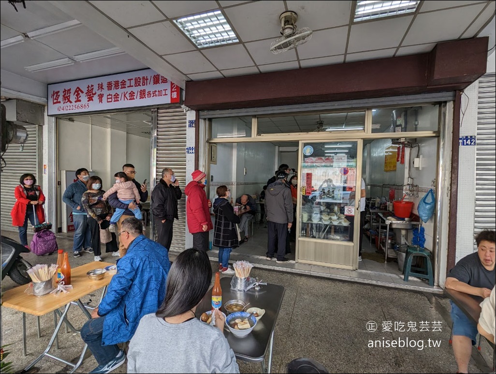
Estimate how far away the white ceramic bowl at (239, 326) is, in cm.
144.7
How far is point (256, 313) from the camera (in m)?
1.617
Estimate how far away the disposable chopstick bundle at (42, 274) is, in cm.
172.7
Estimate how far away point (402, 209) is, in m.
3.895
